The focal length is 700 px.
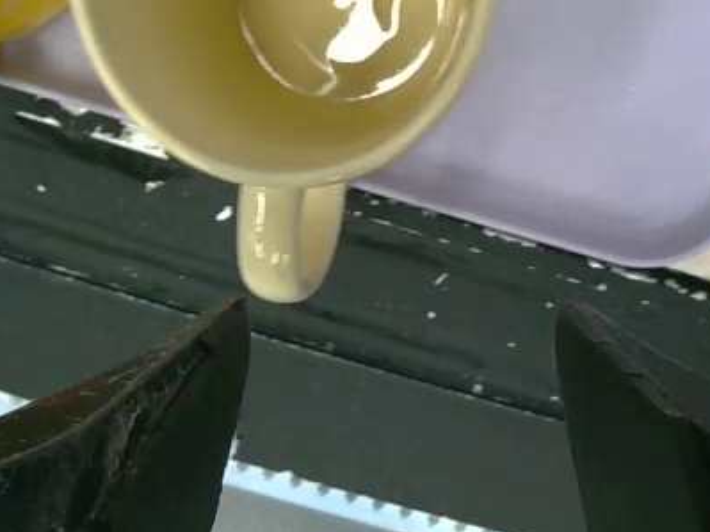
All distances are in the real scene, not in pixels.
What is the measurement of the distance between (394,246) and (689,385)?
0.148 metres

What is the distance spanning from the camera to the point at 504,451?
257 millimetres

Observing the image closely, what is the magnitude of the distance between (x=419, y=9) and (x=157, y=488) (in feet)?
0.524

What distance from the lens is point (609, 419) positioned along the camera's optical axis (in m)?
0.107

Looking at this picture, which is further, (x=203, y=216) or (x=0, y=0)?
(x=203, y=216)

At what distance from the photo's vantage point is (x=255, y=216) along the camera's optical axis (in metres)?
0.154

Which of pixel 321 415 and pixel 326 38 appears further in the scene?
pixel 321 415

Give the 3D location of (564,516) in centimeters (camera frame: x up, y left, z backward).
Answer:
(-9.6, -8.0, -26.3)

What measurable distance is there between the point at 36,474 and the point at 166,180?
180 millimetres

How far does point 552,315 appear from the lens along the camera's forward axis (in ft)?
0.789

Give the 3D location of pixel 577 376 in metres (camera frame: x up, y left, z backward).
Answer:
(-0.020, -0.041, -0.127)

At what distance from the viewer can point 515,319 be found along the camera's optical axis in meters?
0.242

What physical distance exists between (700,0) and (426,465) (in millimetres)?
186

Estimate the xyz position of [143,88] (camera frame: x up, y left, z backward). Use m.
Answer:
(0.036, 0.042, -0.143)

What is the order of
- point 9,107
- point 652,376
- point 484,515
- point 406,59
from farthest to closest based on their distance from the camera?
point 484,515
point 9,107
point 406,59
point 652,376

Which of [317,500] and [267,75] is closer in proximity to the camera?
[267,75]

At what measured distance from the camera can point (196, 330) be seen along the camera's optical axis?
134 millimetres

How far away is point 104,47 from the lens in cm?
13.6

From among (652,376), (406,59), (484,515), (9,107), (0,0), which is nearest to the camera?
(652,376)

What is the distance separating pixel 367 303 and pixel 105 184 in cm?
9.8

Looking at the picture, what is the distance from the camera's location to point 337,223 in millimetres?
214

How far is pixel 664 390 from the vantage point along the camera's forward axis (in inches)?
3.77

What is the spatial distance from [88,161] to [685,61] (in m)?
0.200
